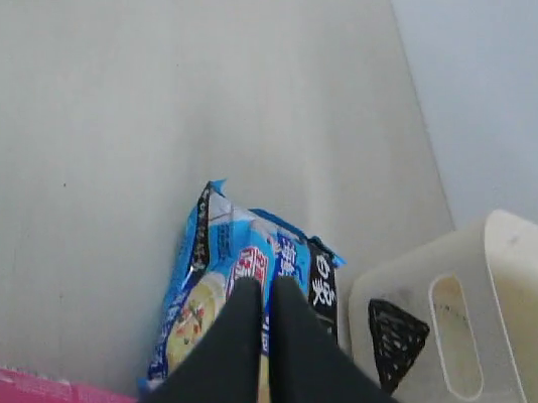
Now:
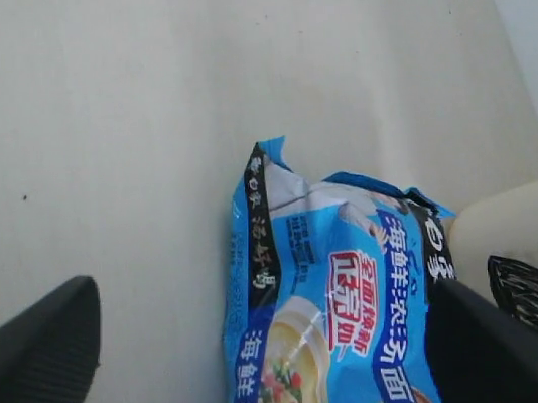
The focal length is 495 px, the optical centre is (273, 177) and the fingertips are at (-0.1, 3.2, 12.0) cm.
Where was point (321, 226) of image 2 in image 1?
[237, 232]
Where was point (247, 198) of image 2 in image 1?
[197, 215]
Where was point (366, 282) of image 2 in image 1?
[258, 268]
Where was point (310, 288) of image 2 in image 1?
[224, 269]
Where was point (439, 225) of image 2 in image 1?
[329, 263]
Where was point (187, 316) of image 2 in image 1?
[145, 281]
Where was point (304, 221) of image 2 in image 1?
[228, 228]
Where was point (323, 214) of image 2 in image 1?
[240, 224]
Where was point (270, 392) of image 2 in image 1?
[184, 317]
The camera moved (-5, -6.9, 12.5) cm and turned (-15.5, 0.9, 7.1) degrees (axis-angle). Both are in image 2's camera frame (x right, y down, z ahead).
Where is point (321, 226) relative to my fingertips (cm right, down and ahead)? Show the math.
In image 1: (237, 232)
Lens distortion: small
Without the rotation = (237, 232) rotated by (15.5, -0.9, -7.1) degrees = (228, 102)
Shift in y = 102 − 226 = -124 px
Pixels from centre = 102 − 177 = -75 px
Depth = (focal length × move down − pixels from centre × move ahead) ÷ shift = (495 × (-6.9) − (-75) × 12.5) ÷ (-124) = (-3415.5 − (-937.5)) ÷ (-124) = -2478 ÷ (-124) = 20.0 cm
Right of the camera = (x − centre x) × depth ÷ focal length = (321 − 273) × 20.0 ÷ 495 = 1.9 cm
Down from the camera = (y − centre y) × depth ÷ focal length = (226 − 177) × 20.0 ÷ 495 = 2.0 cm
From the fingertips = (right, down, depth) − fingertips = (1.9, 2.0, 20.0) − (-0.1, 3.2, 12.0) = (2.0, -1.2, 8.0) cm
Between the fingers? no
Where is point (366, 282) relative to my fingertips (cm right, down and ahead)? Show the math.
In image 1: (258, 268)
Lens distortion: small
Without the rotation = (258, 268) rotated by (15.5, -0.9, -7.1) degrees = (253, 135)
Shift in y = 135 − 282 = -147 px
Pixels from centre = 135 − 177 = -42 px
Depth = (focal length × move down − pixels from centre × move ahead) ÷ shift = (495 × (-6.9) − (-42) × 12.5) ÷ (-147) = (-3415.5 − (-525)) ÷ (-147) = -2890.5 ÷ (-147) = 19.7 cm
Right of the camera = (x − centre x) × depth ÷ focal length = (366 − 273) × 19.7 ÷ 495 = 3.7 cm
Down from the camera = (y − centre y) × depth ÷ focal length = (282 − 177) × 19.7 ÷ 495 = 4.2 cm
From the fingertips = (right, down, depth) − fingertips = (3.7, 4.2, 19.7) − (-0.1, 3.2, 12.0) = (3.8, 1.0, 7.7) cm
Between the fingers? no
